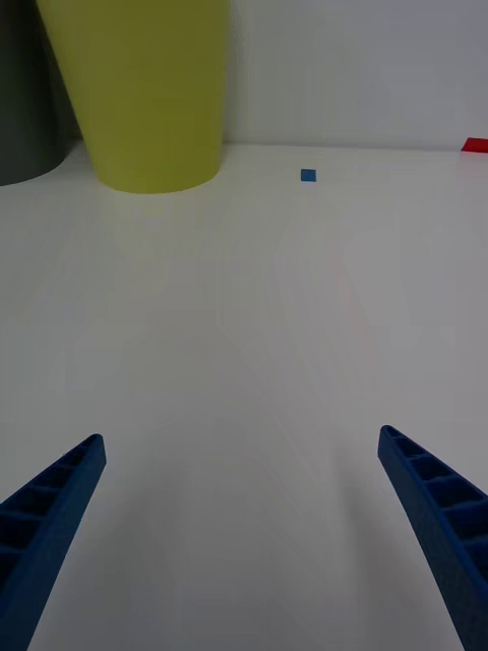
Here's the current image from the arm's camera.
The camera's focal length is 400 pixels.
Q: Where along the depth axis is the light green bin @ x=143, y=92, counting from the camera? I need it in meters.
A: About 0.383 metres
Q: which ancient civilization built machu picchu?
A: the inca
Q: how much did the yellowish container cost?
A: can't tell from the photo
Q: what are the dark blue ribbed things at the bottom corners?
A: they look like the two fingers of the gripper.
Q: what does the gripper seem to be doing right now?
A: hovering open and empty over a white surface
